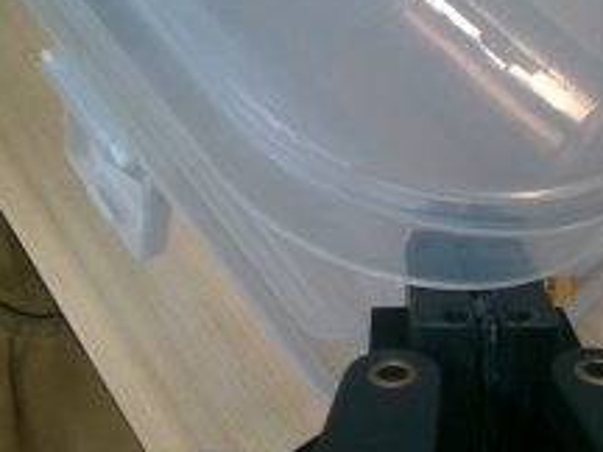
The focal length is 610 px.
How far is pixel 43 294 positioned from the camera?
0.35 metres

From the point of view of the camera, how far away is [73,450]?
296mm

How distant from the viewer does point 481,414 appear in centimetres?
7.9

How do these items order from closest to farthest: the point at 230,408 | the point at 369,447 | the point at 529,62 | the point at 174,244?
the point at 369,447 → the point at 529,62 → the point at 230,408 → the point at 174,244

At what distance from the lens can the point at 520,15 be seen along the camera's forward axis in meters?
0.24

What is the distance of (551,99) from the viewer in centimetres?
22.6

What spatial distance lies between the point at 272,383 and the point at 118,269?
10.1cm

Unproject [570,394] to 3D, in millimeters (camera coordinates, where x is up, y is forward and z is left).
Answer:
(-19, 63, -29)

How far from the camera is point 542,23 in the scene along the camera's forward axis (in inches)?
9.34

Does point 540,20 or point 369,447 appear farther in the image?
point 540,20

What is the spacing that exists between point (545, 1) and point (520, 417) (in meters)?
0.22

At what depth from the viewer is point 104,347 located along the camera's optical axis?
0.999 feet

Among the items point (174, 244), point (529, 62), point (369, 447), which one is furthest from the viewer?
point (174, 244)

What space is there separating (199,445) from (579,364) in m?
0.23

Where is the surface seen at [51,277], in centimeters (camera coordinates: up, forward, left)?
(-2.6, 32.9, 12.2)

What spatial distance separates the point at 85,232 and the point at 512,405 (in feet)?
0.95

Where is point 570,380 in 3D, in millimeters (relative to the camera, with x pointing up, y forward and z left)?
(-18, 65, -31)

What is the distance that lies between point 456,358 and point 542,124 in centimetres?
17.1

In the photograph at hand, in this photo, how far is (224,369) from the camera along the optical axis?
0.919 ft

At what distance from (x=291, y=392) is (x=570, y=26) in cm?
19.4

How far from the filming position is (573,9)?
23.7 cm

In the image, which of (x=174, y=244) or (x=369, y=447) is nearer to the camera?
(x=369, y=447)
